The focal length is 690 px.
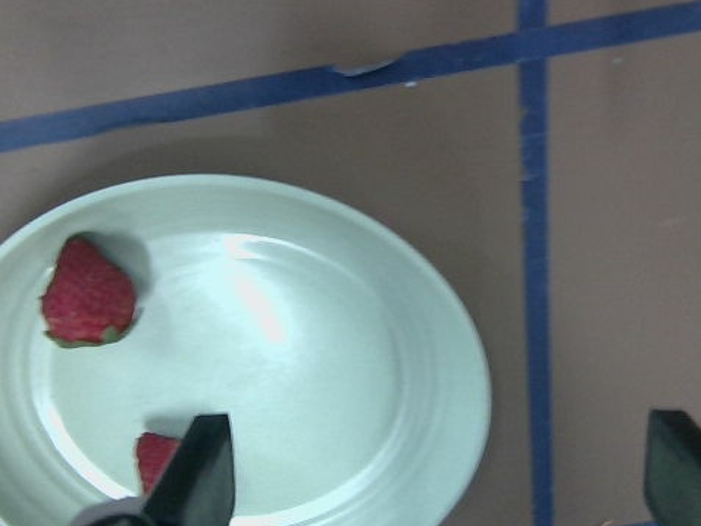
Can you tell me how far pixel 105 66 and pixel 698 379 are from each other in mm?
257

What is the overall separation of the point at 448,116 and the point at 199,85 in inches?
3.21

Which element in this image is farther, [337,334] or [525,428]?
[525,428]

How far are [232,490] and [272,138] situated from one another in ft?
0.40

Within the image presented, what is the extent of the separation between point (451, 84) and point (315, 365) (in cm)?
11.6

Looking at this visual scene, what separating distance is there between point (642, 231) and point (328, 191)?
117 mm

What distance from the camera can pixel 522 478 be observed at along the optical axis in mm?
306

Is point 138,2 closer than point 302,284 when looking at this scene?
Yes

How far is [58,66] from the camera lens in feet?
0.71

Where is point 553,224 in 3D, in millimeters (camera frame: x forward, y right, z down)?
(247, 74, -14)

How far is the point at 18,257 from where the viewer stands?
0.23 metres

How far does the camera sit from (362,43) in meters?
0.22

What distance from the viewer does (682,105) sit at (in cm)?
22.7

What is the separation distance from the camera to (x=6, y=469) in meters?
0.27

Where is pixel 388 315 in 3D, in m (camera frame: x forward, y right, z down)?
(0.252, 0.014, 0.019)

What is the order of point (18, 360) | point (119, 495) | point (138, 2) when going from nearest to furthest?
1. point (138, 2)
2. point (18, 360)
3. point (119, 495)

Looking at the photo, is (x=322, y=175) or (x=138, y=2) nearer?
(x=138, y=2)

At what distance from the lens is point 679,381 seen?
0.28 m

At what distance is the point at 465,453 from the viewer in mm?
268

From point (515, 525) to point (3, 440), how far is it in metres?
0.22

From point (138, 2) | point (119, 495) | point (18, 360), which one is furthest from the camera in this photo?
point (119, 495)

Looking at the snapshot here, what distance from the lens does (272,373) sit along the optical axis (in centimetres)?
26.7

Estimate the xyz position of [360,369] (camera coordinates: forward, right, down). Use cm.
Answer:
(26.6, 0.4, 4.1)
